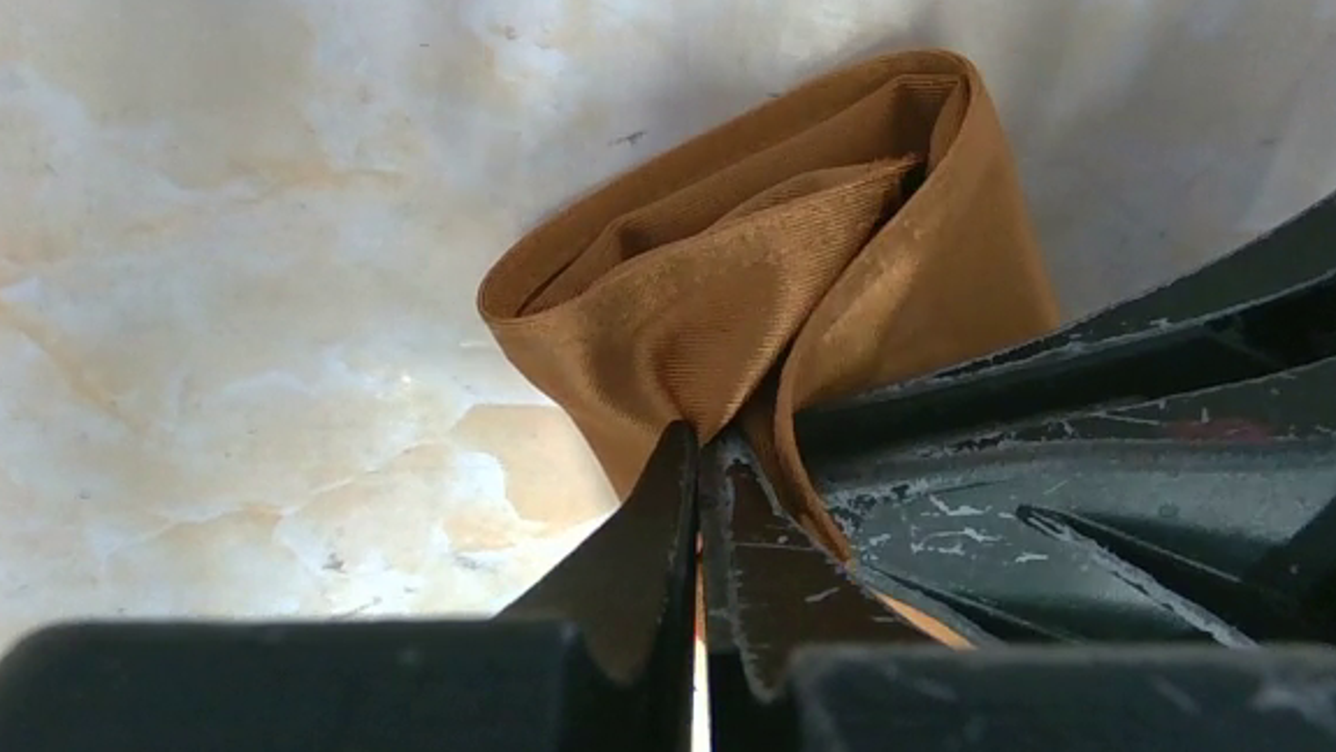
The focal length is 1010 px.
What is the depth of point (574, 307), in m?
0.140
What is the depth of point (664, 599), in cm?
8.3
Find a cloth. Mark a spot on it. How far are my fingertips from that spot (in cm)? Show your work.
Where the fingertips would meet: pixel (705, 451), depth: about 14.9 cm
Cloth: pixel (801, 263), depth: about 13.8 cm
Ahead = object depth - fingertip depth = 13.8 - 14.9 = -1.1 cm
Right of the fingertips: about 1.3 cm
Down from the fingertips: about -2.7 cm
Total distance = sqrt(ahead^2 + right^2 + down^2) = sqrt((-1.1)^2 + 1.3^2 + (-2.7)^2) = 3.2 cm
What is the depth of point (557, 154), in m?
0.153
